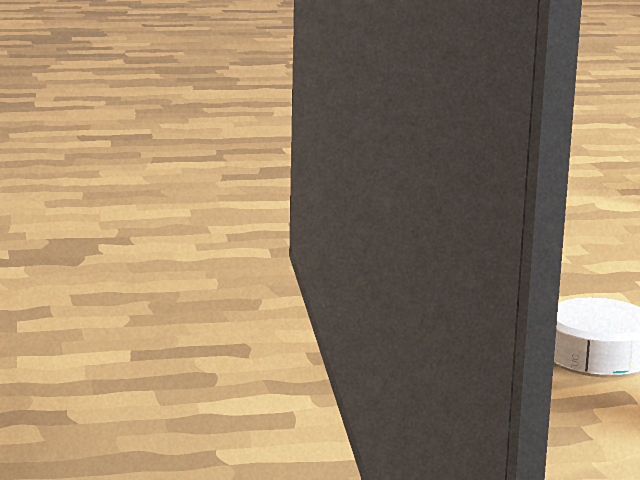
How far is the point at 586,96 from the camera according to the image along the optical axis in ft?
6.717

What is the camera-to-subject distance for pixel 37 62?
217.0cm

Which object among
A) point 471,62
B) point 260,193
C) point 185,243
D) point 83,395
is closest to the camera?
point 471,62

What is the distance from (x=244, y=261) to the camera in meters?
1.373

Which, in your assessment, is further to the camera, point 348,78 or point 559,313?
point 559,313

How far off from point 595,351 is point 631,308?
0.228 feet

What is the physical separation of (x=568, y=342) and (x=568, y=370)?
24 millimetres

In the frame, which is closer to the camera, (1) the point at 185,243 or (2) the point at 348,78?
(2) the point at 348,78

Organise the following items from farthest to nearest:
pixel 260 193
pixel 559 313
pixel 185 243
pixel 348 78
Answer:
pixel 260 193
pixel 185 243
pixel 559 313
pixel 348 78

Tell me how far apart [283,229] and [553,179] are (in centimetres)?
108.4

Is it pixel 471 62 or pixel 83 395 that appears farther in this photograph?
pixel 83 395

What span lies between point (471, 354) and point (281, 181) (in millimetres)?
1171

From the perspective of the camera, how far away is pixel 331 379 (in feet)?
2.563

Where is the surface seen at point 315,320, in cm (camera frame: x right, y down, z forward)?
(-0.2, 4.5, 84.4)

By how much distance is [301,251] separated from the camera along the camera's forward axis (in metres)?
0.902

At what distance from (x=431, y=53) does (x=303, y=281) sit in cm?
39.6

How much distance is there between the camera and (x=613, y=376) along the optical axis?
44.91 inches

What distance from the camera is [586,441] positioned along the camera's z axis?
1037mm

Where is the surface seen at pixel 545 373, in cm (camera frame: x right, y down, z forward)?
(5.9, 3.5, 40.1)

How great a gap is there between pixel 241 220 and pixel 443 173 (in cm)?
100.1

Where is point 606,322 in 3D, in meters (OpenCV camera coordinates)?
(0.216, 0.062, 1.153)

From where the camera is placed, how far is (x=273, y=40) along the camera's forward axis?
236.9cm

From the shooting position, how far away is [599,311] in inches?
46.27
